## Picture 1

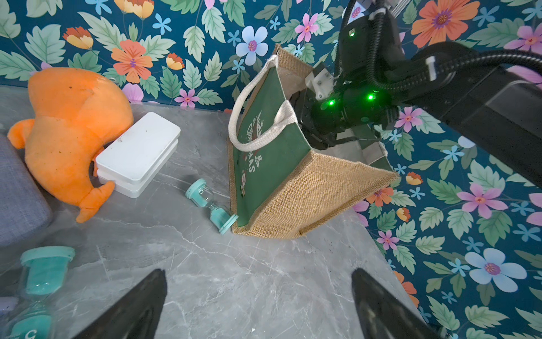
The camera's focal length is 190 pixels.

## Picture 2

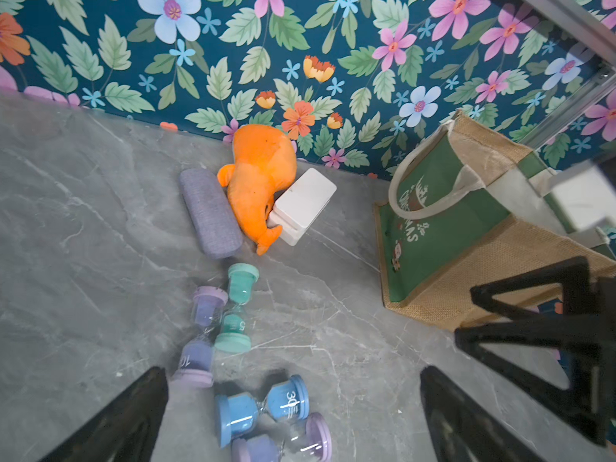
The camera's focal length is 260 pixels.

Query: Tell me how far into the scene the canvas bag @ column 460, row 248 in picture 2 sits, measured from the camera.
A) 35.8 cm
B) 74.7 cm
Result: A
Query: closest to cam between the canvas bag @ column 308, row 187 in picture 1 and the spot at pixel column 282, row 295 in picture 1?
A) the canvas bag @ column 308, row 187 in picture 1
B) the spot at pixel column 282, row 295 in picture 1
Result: A
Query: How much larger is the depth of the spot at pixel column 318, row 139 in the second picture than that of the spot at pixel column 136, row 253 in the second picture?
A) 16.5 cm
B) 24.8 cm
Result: B
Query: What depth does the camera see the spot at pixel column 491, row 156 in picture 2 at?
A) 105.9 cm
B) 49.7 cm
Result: B
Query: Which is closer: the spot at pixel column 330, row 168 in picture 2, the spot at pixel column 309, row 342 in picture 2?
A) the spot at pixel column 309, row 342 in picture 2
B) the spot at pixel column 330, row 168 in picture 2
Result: A
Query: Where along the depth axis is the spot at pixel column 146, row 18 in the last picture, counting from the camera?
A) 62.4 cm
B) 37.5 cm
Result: B
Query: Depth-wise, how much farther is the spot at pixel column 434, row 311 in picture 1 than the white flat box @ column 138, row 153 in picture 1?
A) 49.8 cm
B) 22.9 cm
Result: B
